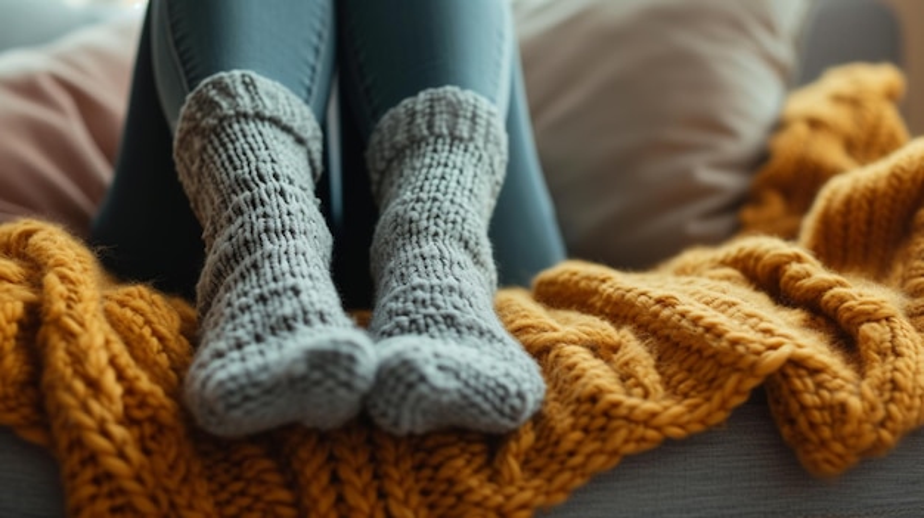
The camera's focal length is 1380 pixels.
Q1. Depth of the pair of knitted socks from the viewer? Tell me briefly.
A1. Looks like 940 mm.

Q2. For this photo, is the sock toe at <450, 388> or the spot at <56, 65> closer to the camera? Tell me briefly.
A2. The sock toe at <450, 388>, by the look of it.

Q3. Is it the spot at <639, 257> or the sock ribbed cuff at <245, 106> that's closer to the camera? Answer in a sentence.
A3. The sock ribbed cuff at <245, 106> is closest.

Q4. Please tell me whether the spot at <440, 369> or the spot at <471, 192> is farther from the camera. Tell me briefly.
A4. The spot at <471, 192>.

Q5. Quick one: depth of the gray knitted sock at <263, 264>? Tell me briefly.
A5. Estimated at 964 mm.

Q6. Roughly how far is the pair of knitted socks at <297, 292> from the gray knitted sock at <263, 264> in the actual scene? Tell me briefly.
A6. About 41 mm, straight-line.

